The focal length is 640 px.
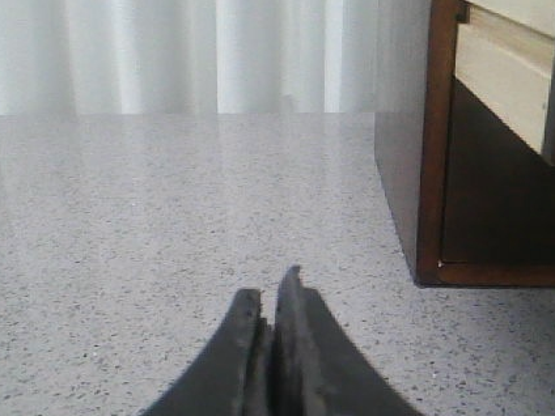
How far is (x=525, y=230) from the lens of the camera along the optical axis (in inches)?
13.15

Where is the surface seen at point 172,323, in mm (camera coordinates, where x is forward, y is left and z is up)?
(320, 52, -57)

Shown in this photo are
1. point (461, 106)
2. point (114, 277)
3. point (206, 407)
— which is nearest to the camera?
point (206, 407)

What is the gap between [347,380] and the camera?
79 mm

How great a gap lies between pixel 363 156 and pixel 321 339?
19.97 inches

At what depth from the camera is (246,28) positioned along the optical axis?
0.726m

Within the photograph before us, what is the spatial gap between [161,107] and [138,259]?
40.9cm

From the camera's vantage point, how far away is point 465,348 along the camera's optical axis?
0.967ft

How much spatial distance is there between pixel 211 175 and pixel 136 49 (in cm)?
27.0

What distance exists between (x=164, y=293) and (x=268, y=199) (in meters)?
0.157

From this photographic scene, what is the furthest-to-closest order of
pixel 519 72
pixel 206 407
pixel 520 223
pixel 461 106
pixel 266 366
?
pixel 520 223 → pixel 461 106 → pixel 519 72 → pixel 266 366 → pixel 206 407

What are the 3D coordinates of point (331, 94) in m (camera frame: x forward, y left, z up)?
(0.752, -0.064, 0.133)

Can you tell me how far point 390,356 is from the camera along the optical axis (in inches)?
11.40

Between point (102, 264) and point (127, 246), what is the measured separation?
2.7cm

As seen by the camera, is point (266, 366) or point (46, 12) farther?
point (46, 12)

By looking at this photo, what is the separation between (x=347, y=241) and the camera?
1.343ft

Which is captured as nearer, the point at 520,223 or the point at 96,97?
the point at 520,223

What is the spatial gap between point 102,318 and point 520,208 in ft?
0.720

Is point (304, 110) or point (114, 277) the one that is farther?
point (304, 110)

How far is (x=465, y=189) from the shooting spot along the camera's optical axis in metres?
0.328

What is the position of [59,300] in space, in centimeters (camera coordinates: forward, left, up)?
(34.6, 11.6, -4.9)

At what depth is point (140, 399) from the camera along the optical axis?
266 millimetres

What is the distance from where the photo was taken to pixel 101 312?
333mm
